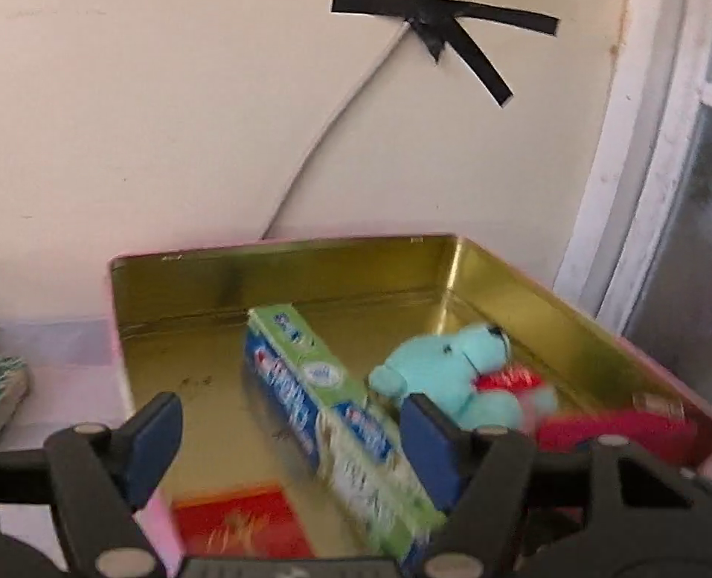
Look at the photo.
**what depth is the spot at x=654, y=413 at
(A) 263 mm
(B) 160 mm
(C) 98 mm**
A

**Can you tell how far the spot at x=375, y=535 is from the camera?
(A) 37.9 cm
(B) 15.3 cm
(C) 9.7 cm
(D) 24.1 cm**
D

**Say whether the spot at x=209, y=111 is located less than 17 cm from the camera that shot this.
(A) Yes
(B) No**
B

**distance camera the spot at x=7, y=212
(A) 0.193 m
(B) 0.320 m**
B

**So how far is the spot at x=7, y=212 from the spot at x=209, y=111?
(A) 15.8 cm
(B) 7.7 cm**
A

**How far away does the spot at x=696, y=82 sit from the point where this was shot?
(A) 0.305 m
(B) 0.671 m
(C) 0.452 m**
C

